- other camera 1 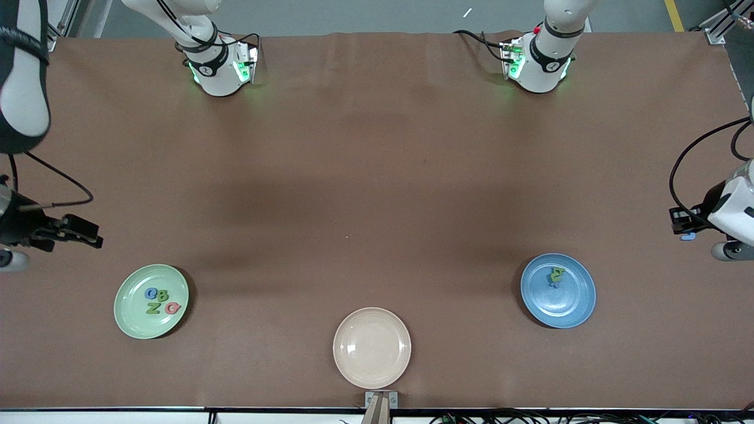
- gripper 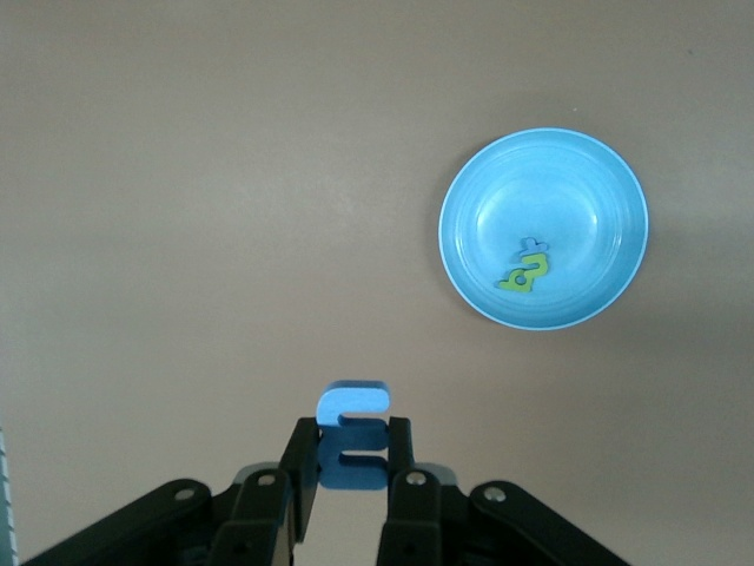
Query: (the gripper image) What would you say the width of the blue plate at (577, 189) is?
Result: About 0.201 metres
